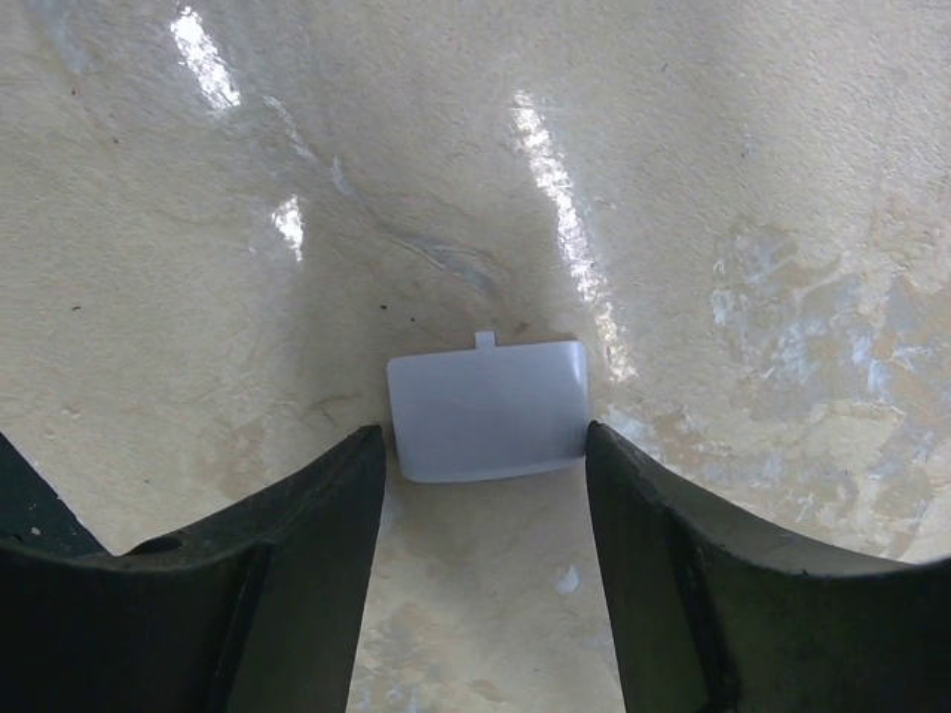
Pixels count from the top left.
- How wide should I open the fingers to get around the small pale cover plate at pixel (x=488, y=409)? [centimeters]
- I'd say 4.9 centimeters.
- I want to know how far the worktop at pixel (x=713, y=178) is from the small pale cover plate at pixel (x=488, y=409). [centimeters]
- My estimate is 7.6 centimeters.
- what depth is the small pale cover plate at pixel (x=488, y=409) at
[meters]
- The small pale cover plate at pixel (x=488, y=409) sits about 0.143 meters away.
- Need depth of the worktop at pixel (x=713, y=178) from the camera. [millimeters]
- Roughly 136 millimeters from the viewpoint.
